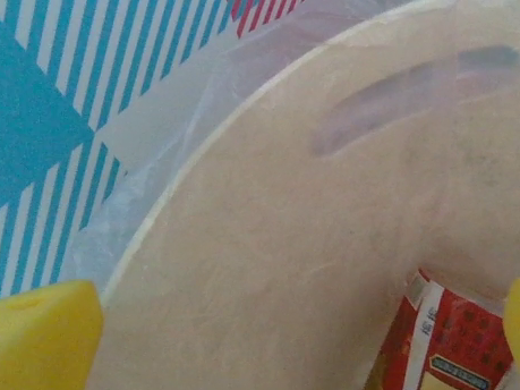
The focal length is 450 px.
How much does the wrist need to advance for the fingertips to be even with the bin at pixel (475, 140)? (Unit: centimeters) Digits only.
11.0
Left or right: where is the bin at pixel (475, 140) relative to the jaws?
right
